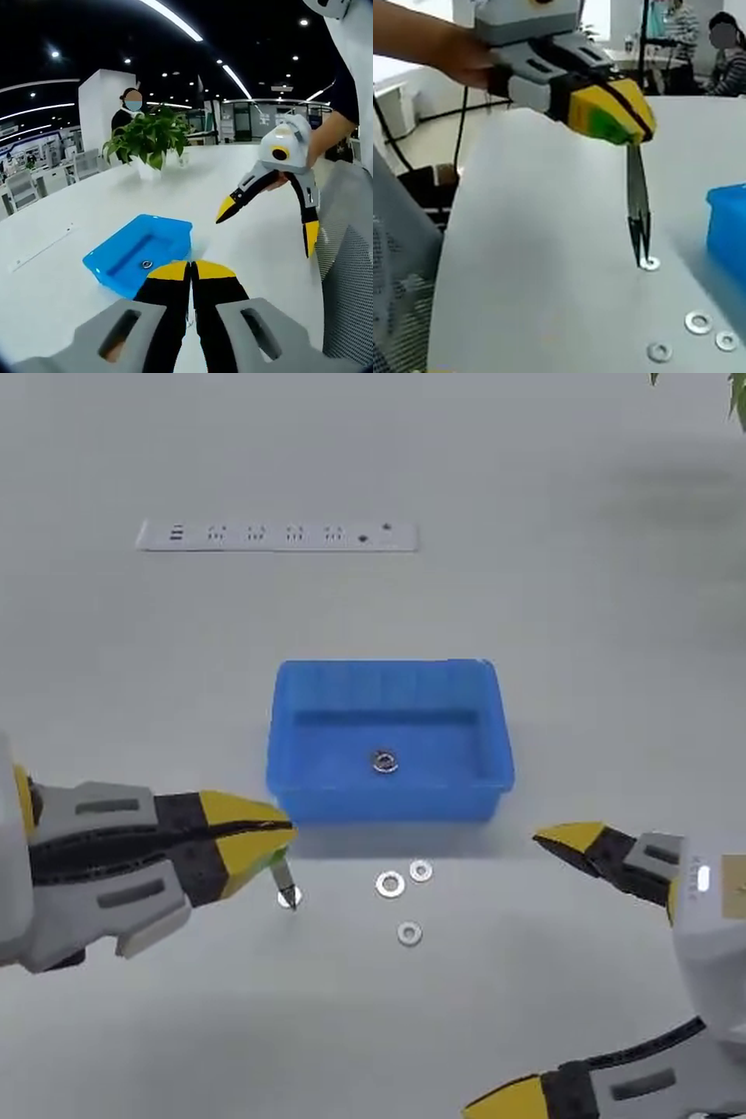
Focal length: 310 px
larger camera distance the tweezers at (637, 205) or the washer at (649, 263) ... washer
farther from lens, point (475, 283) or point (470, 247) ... point (470, 247)
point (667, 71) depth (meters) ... 2.279
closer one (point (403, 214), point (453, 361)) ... point (453, 361)
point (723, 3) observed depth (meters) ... 3.873
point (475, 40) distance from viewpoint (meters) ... 0.235
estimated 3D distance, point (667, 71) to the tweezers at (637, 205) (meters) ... 2.407
